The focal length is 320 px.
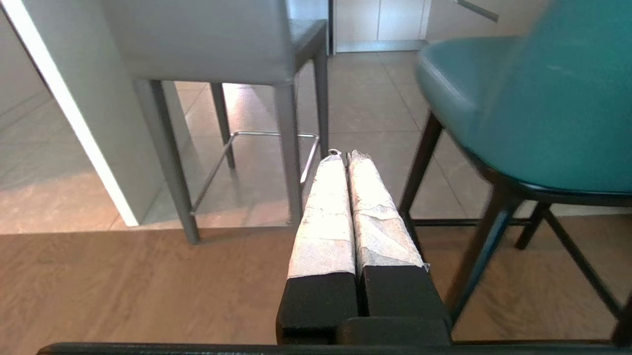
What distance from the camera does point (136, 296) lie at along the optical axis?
871 millimetres

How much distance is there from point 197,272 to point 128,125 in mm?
526

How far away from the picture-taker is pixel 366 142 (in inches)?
58.27

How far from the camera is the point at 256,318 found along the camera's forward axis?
820 millimetres

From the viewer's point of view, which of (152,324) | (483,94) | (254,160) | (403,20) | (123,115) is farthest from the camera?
(403,20)

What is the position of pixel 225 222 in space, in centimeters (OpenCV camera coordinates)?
(-31.7, 13.7, 108.9)

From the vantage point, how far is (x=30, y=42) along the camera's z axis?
703mm

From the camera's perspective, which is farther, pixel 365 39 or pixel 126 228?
pixel 365 39

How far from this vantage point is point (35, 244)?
1.023m

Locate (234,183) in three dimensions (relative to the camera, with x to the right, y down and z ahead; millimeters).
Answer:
(-328, 7, 1255)

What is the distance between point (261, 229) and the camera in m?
1.063

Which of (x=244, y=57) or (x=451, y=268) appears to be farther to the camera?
(x=451, y=268)

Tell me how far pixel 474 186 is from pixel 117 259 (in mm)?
1259

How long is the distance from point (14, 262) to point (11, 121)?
115.1cm

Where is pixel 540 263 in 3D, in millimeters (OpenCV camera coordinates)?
(656, 241, 933)

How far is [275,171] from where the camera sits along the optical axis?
1.308 metres

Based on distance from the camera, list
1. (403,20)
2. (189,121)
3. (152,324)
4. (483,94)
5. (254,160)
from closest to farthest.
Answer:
(483,94)
(152,324)
(254,160)
(189,121)
(403,20)

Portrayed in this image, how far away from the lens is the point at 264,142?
1497mm

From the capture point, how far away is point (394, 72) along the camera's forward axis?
86.71 inches

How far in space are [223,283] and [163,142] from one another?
0.419m

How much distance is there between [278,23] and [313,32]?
0.283 metres

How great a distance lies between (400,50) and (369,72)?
51.4 centimetres

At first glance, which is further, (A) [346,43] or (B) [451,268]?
(A) [346,43]
